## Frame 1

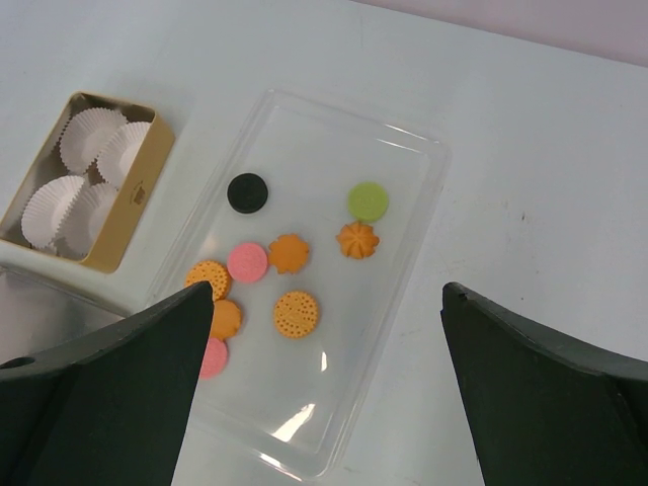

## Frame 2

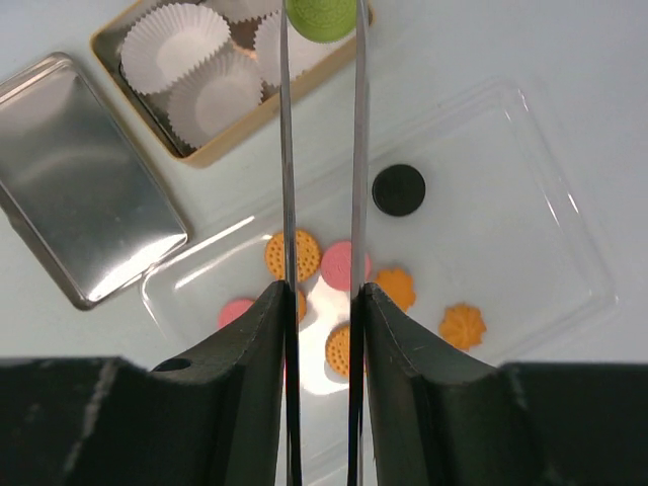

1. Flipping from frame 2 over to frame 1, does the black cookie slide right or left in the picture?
Left
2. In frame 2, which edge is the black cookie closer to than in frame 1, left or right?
Right
